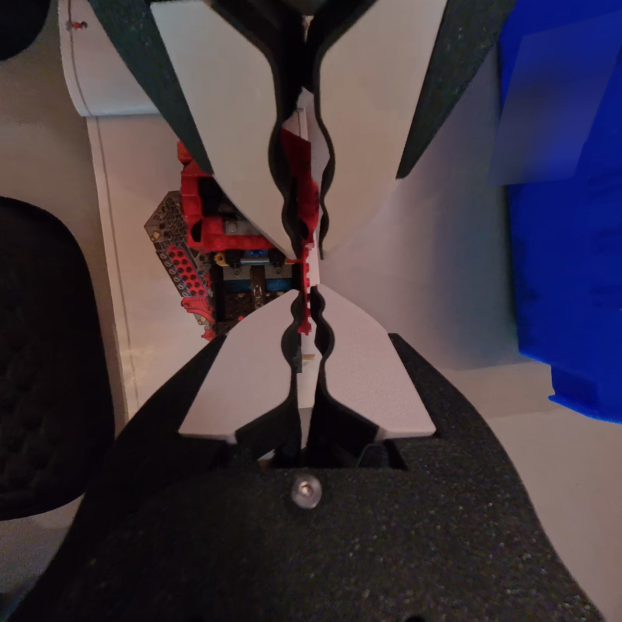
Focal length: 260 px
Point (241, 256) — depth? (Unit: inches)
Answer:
Its depth is about 5.8 in.
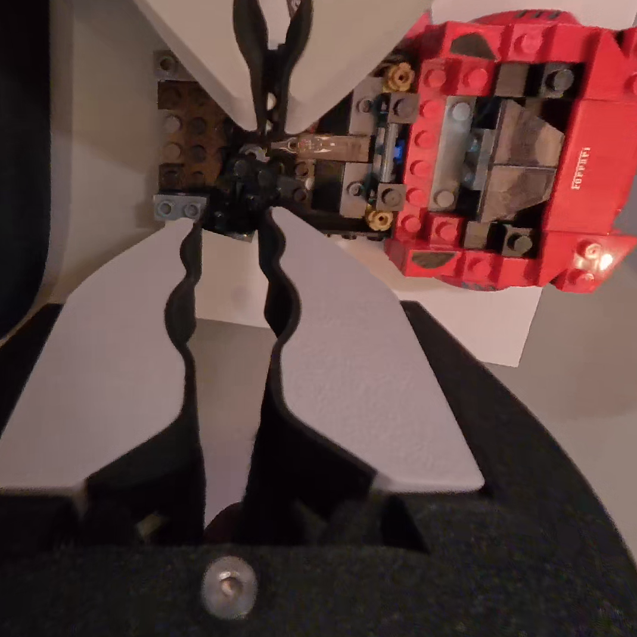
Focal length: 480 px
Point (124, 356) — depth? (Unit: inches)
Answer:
Its depth is about 3.1 in.
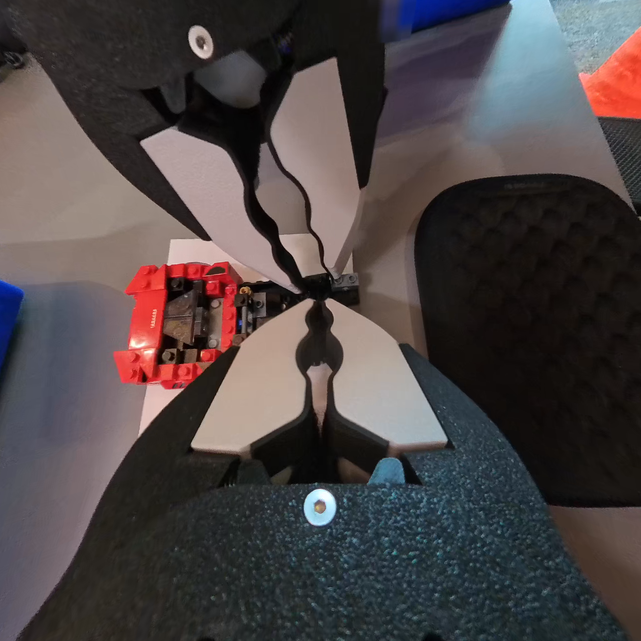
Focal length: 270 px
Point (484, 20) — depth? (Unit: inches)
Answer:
Its depth is about 9.6 in.
